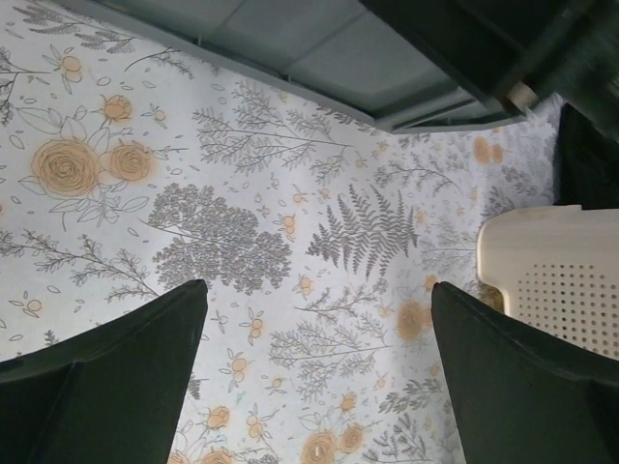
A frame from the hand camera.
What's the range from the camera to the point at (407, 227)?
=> 47.6 cm.
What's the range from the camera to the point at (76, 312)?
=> 28.5 cm.
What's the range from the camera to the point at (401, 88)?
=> 36.5 cm.
